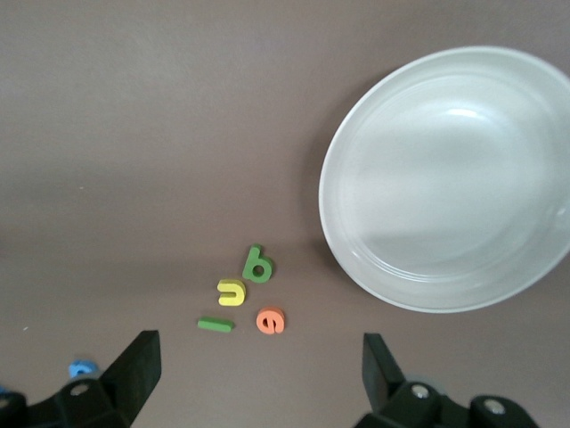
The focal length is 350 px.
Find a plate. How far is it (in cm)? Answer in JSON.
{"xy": [446, 178], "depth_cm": 26.7}
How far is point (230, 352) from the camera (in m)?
0.341
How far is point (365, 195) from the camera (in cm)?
27.5
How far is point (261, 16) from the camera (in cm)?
24.5
